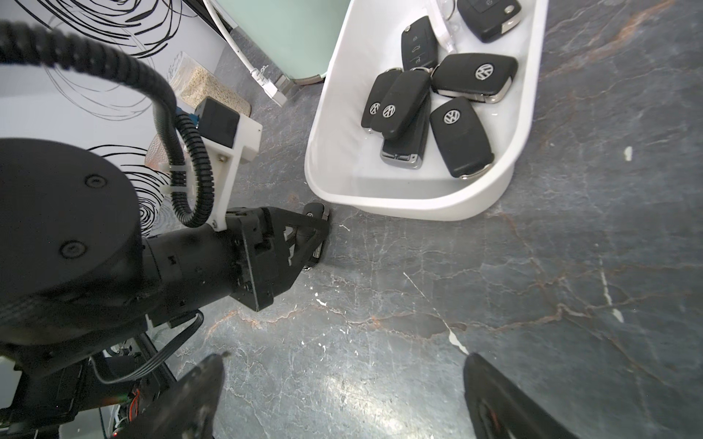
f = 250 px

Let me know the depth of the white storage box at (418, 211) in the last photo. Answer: 15.1 cm
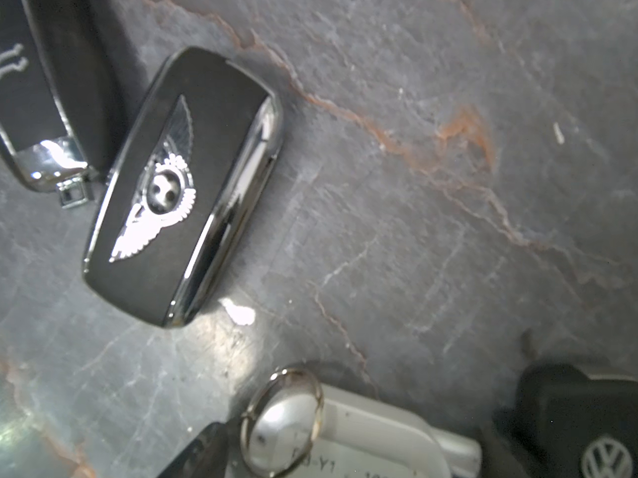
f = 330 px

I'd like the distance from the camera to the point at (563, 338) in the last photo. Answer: 8.9 cm
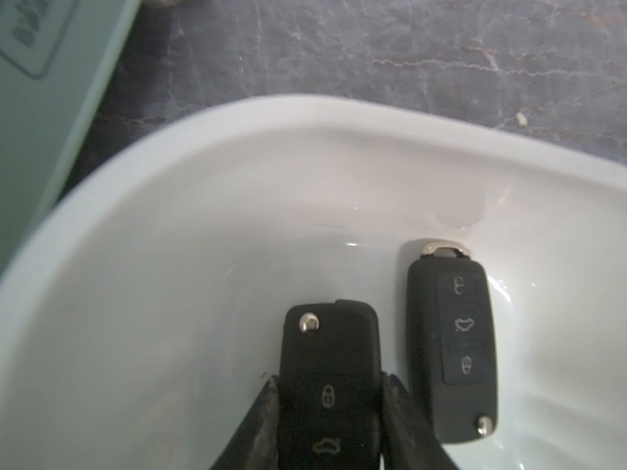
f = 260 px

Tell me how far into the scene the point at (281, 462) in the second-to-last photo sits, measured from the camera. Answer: 8.6 cm
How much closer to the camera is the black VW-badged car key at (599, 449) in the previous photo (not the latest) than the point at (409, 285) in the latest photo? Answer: 3.1 cm
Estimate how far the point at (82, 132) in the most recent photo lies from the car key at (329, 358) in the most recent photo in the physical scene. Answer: 10.1 cm
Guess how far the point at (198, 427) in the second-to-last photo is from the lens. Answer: 10.4 cm
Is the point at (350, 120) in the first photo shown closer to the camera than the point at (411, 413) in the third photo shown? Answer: No
